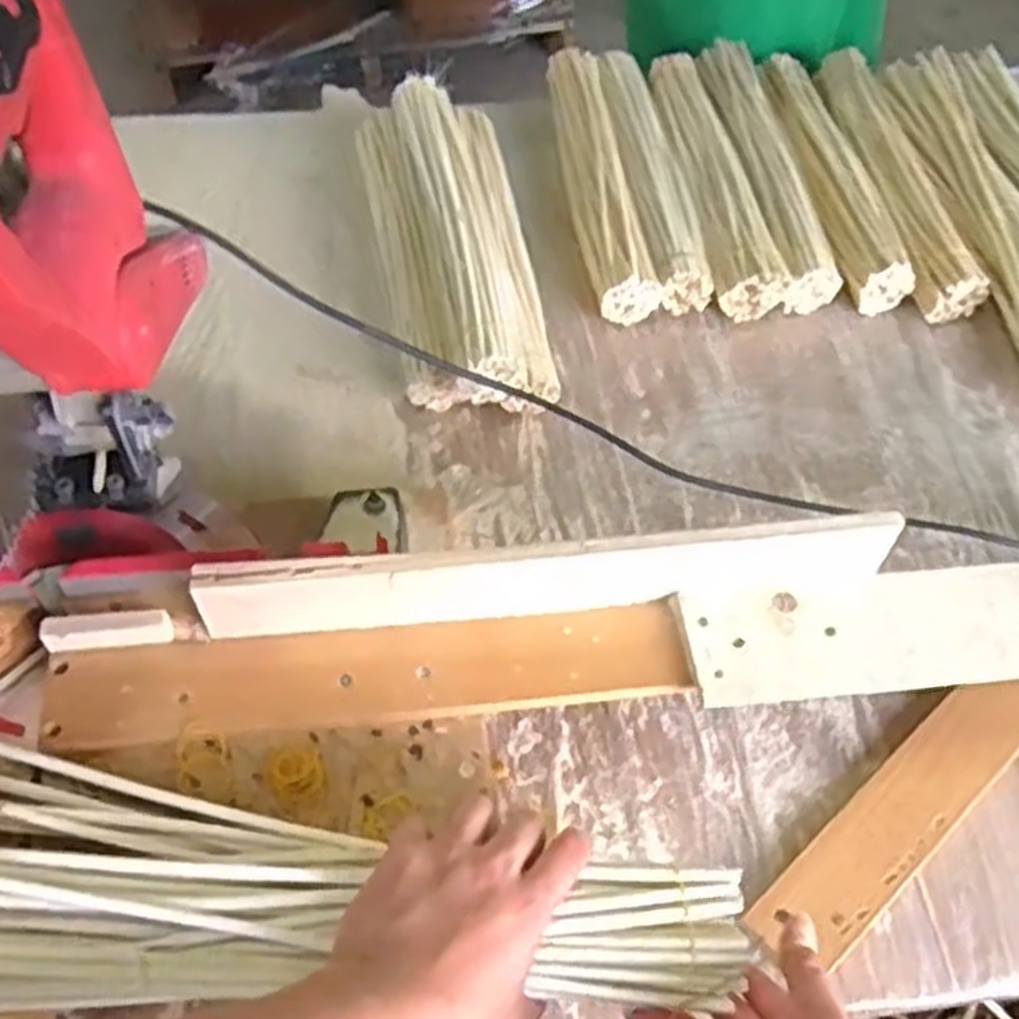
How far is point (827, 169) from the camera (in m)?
1.03
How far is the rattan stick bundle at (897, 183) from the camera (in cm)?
106.1
